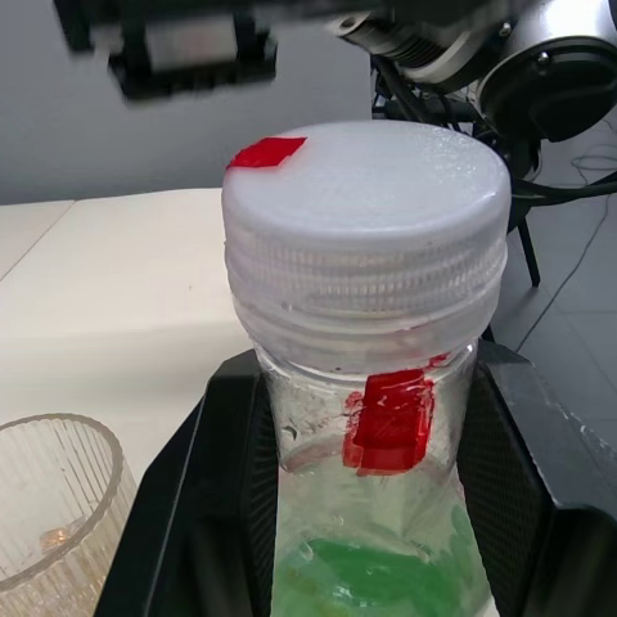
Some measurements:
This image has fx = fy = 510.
is the white cap thinner than 0.64 inches across
Reply YES or NO. NO
What's the range from the camera to the white cap (inches)? Digits only. 2.2
